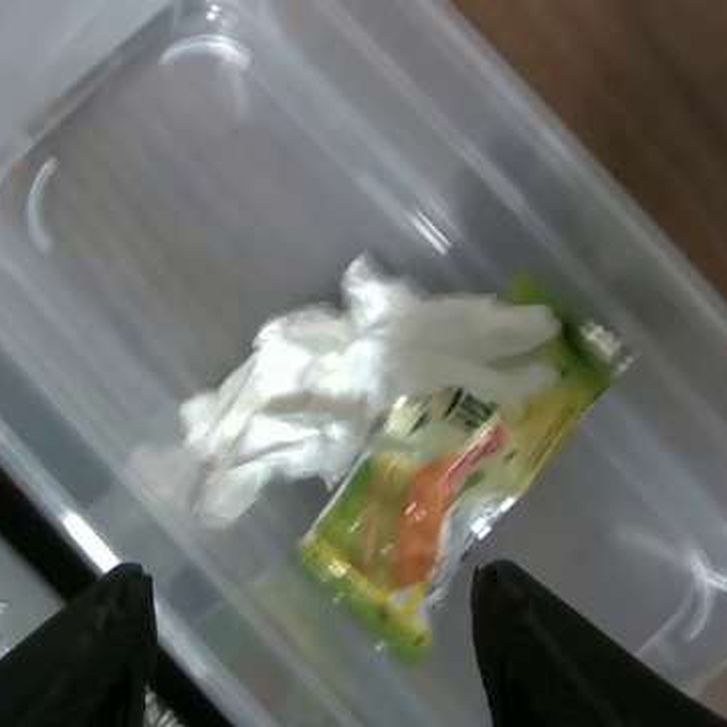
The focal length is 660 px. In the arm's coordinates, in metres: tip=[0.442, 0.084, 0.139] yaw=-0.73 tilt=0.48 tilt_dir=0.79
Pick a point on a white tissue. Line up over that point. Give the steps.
White tissue: at (277, 427)
Where the gripper would land: (293, 479)
Error right in the picture ≈ -0.005 m
Error up in the picture ≈ 0.017 m
Picture right, in the arm's axes = (cos(yaw), sin(yaw)) = (cos(-0.73), sin(-0.73)) = (0.745, -0.667)
Picture up, in the arm's axes = (-sin(yaw), cos(yaw)) = (0.667, 0.745)
Move = error right × picture right + error up × picture up = -0.005 × (0.745, -0.667) + 0.017 × (0.667, 0.745) = (0.008, 0.016) m
Target = tip + move = (0.442, 0.084) + (0.008, 0.016) = (0.450, 0.100) m
Length of the move = √(0.008² + 0.016²) = 0.018 m
Already lined up (within 0.02 m)? 0.018 < 0.02, so yes
